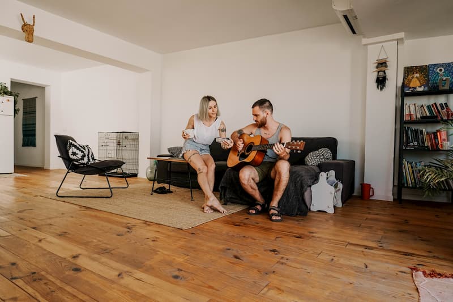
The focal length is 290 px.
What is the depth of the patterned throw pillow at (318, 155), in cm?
350.4
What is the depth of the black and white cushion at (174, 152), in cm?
473.4
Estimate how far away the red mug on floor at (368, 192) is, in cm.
386.5
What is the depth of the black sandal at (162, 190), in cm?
404.7
